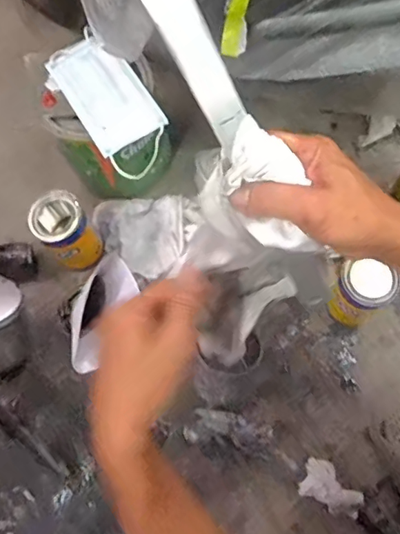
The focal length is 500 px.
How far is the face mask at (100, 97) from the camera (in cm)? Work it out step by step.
Endpoints: (57, 51), (152, 167)
Real size ≈ 19.2 cm
Apparent size = √((152 - 57)² + (167 - 51)²) = 150 px
Distance = focal length · real size / apparent size = 500 · 19.2 / 150 = 64.0 cm
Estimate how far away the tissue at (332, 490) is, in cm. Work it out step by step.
Endpoints: (305, 471), (364, 505)
Real size ≈ 8.4 cm
Apparent size = √((364 - 305)² + (505 - 471)²) = 68 px
Distance = focal length · real size / apparent size = 500 · 8.4 / 68 = 61.8 cm
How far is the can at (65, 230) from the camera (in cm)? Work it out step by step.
Endpoints: (43, 195), (86, 269)
Real size ≈ 12.1 cm
Apparent size = √((86 - 43)² + (269 - 195)²) = 86 px
Distance = focal length · real size / apparent size = 500 · 12.1 / 86 = 70.3 cm
